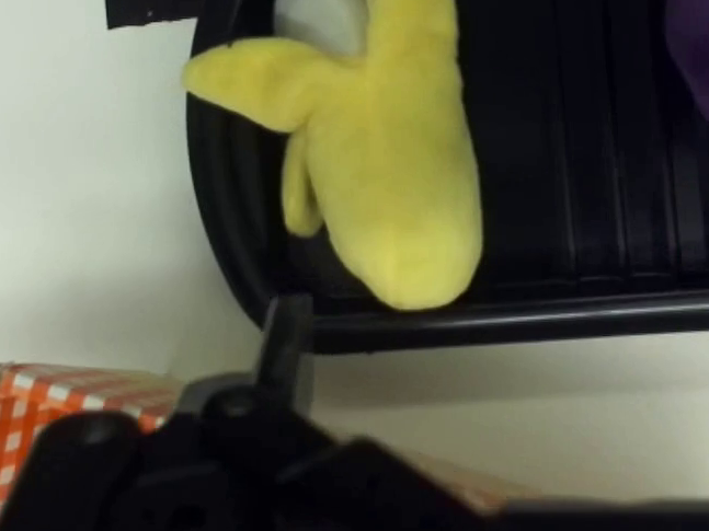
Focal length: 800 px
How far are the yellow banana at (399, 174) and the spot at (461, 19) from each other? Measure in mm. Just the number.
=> 83
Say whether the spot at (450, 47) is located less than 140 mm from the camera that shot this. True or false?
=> False
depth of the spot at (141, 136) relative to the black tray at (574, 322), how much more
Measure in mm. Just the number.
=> 49
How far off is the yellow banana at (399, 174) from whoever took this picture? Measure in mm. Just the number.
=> 234
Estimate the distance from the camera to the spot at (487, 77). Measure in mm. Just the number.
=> 284
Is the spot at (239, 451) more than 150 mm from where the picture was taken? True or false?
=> False
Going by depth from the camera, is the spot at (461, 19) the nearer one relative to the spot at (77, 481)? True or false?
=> False
